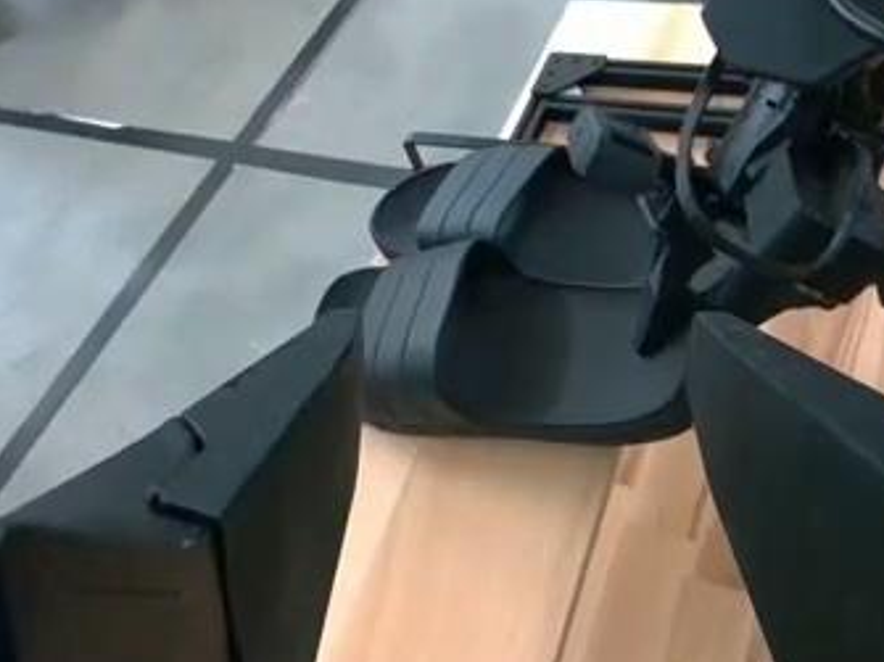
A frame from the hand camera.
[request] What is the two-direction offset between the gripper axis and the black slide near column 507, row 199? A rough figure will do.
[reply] right by 0.01 m / down by 0.11 m
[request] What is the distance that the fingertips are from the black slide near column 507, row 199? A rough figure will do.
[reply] ~0.40 m
